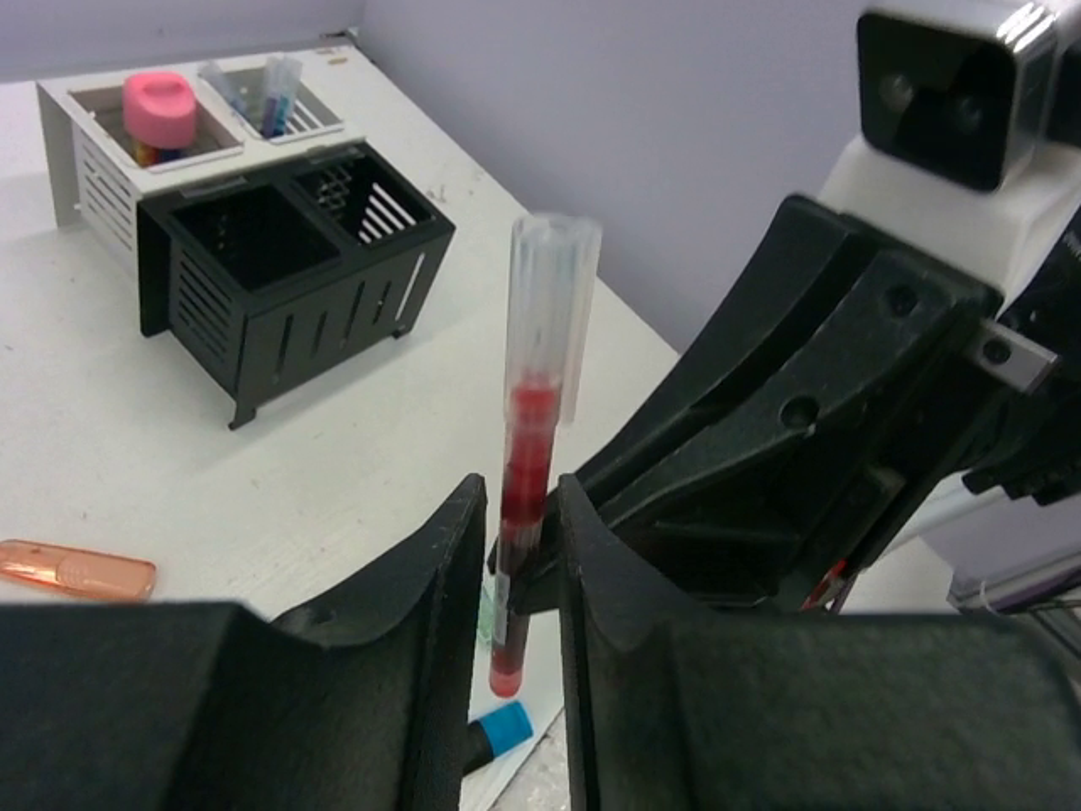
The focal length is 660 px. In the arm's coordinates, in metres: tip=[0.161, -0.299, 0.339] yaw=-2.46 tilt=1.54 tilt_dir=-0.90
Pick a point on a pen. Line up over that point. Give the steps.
Pen: pixel (553, 249)
Going straight down, the gripper lands at: (514, 519)
Gap right in the picture: about -0.020 m, ignoring height (the point only appears right of the landing spot because of the viewpoint)
Gap up in the picture: about 0.011 m
Picture right, in the arm's axes = (cos(yaw), sin(yaw)) = (cos(-2.46), sin(-2.46)) = (-0.777, -0.630)
Picture up, in the arm's axes = (-sin(yaw), cos(yaw)) = (0.630, -0.777)
Move = gap right * picture right + gap up * picture up = -0.020 * (-0.777, -0.630) + 0.011 * (0.630, -0.777) = (0.022, 0.004) m
Target = tip + move = (0.161, -0.299) + (0.022, 0.004) = (0.183, -0.295) m
Distance to move = sqrt(0.022^2 + 0.004^2) = 0.022 m
Lined up before the move (within 0.02 m)? 0.022 >= 0.02, so no
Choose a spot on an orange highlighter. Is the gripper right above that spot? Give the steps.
Orange highlighter: pixel (95, 575)
Going straight down, the gripper lands at: (514, 519)
Gap right in the picture: about -0.141 m
Gap up in the picture: about 0.095 m, ignoring height (the point only appears below the landing spot because of the viewpoint)
Picture right, in the arm's axes = (cos(yaw), sin(yaw)) = (cos(-2.46), sin(-2.46)) = (-0.777, -0.630)
Picture up, in the arm's axes = (-sin(yaw), cos(yaw)) = (0.630, -0.777)
Move = gap right * picture right + gap up * picture up = -0.141 * (-0.777, -0.630) + 0.095 * (0.630, -0.777) = (0.169, 0.015) m
Target = tip + move = (0.161, -0.299) + (0.169, 0.015) = (0.330, -0.284) m
Distance to move = sqrt(0.169^2 + 0.015^2) = 0.170 m
Lined up (within 0.02 m)? 0.170 >= 0.02, so no
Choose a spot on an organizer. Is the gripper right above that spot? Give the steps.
Organizer: pixel (331, 249)
Going straight down, the gripper lands at: (514, 519)
Gap right in the picture: about -0.068 m
Gap up in the picture: about 0.297 m
Picture right, in the arm's axes = (cos(yaw), sin(yaw)) = (cos(-2.46), sin(-2.46)) = (-0.777, -0.630)
Picture up, in the arm's axes = (-sin(yaw), cos(yaw)) = (0.630, -0.777)
Move = gap right * picture right + gap up * picture up = -0.068 * (-0.777, -0.630) + 0.297 * (0.630, -0.777) = (0.240, -0.188) m
Target = tip + move = (0.161, -0.299) + (0.240, -0.188) = (0.401, -0.487) m
Distance to move = sqrt(0.240^2 + (-0.188)^2) = 0.305 m
Lined up (within 0.02 m)? 0.305 >= 0.02, so no
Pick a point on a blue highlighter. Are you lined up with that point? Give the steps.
Blue highlighter: pixel (504, 727)
Going straight down, the gripper lands at: (514, 519)
Gap right in the picture: about 0.120 m
Gap up in the picture: about 0.039 m, ignoring height (the point only appears below the landing spot because of the viewpoint)
Picture right, in the arm's axes = (cos(yaw), sin(yaw)) = (cos(-2.46), sin(-2.46)) = (-0.777, -0.630)
Picture up, in the arm's axes = (-sin(yaw), cos(yaw)) = (0.630, -0.777)
Move = gap right * picture right + gap up * picture up = 0.120 * (-0.777, -0.630) + 0.039 * (0.630, -0.777) = (-0.069, -0.106) m
Target = tip + move = (0.161, -0.299) + (-0.069, -0.106) = (0.092, -0.405) m
Distance to move = sqrt((-0.069)^2 + (-0.106)^2) = 0.126 m
Lined up (within 0.02 m)? 0.126 >= 0.02, so no
